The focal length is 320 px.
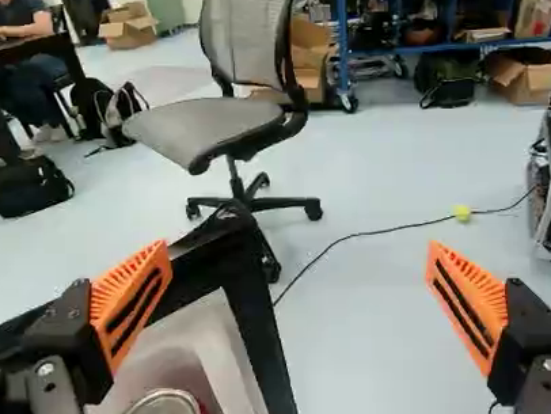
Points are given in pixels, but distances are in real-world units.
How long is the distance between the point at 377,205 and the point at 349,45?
132.5cm

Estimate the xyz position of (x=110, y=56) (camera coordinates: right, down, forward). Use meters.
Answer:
(-2.659, -2.446, 5.226)

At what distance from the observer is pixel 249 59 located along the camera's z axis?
109.7cm

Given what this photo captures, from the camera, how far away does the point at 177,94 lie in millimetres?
3126

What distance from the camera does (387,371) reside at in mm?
906

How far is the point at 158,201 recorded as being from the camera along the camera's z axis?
1.744 m

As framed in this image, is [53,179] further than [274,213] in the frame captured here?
Yes

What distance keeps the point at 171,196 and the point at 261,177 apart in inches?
19.84

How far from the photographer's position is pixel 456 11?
2010 mm

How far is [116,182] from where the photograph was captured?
1963 mm

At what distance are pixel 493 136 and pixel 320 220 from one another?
47.23 inches

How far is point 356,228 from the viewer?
1345 mm

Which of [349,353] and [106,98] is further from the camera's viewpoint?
[106,98]

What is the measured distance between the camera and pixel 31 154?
199.8 centimetres

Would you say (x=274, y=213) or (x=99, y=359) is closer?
(x=99, y=359)

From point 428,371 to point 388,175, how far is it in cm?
94.4

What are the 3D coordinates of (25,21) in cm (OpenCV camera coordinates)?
(-174.7, -130.1, 225.1)

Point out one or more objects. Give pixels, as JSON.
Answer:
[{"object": "grey office chair", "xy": [244, 98]}]
